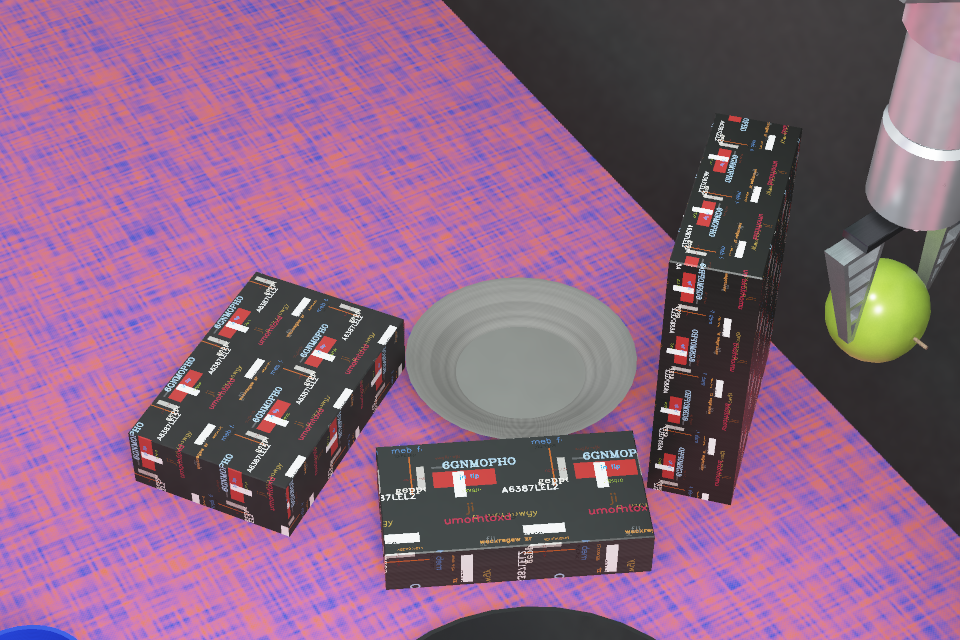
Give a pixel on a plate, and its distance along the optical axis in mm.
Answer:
(521,358), 1508 mm

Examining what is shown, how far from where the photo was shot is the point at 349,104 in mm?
1731

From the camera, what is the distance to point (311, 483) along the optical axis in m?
1.395

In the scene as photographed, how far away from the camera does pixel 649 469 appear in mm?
1408

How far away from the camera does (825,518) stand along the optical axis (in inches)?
55.27

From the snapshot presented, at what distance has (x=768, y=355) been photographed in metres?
1.518

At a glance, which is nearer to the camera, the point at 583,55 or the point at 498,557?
the point at 498,557

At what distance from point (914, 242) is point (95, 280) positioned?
0.619m

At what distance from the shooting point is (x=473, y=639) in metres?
1.285

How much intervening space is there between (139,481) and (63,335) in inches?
6.44

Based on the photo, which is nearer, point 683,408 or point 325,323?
point 683,408

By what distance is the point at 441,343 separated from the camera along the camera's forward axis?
150.8 centimetres

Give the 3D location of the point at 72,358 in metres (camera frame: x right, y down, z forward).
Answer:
(-0.299, 0.028, 1.509)

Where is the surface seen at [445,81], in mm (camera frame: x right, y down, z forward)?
(-29, -204, 1755)

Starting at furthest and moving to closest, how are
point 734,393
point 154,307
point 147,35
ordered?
point 147,35 → point 154,307 → point 734,393

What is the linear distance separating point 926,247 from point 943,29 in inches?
8.59

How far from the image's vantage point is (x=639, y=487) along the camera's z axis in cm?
137.4

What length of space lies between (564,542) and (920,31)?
1.421ft
